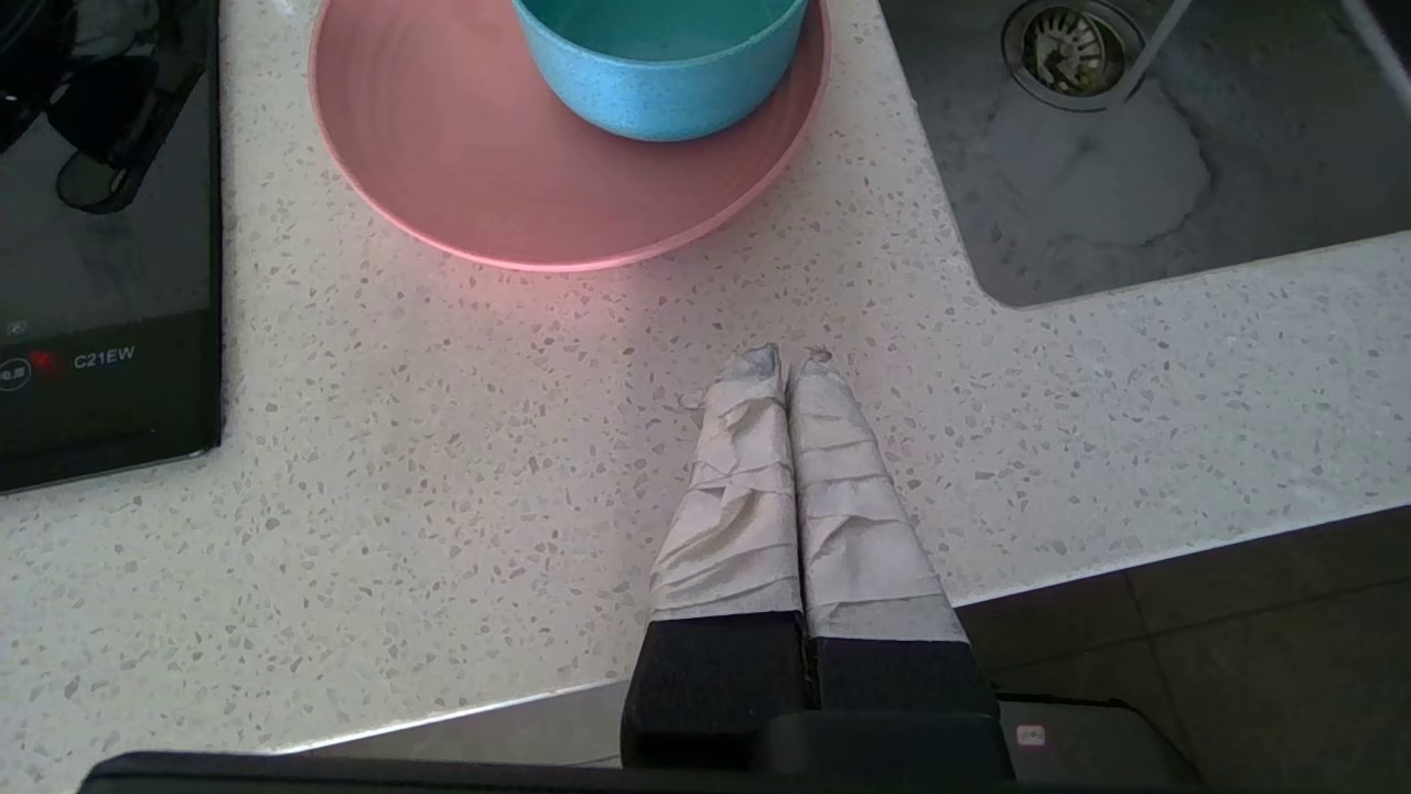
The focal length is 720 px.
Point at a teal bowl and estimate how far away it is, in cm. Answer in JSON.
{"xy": [661, 77], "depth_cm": 25.4}
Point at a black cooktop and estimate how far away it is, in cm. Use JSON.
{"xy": [100, 222], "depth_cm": 28.8}
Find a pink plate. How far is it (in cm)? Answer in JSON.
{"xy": [463, 165], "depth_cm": 28.8}
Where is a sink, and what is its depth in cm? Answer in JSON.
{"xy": [1102, 199], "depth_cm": 30.3}
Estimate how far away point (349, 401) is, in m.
0.271
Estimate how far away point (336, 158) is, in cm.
26.4
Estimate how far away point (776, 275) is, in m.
0.289
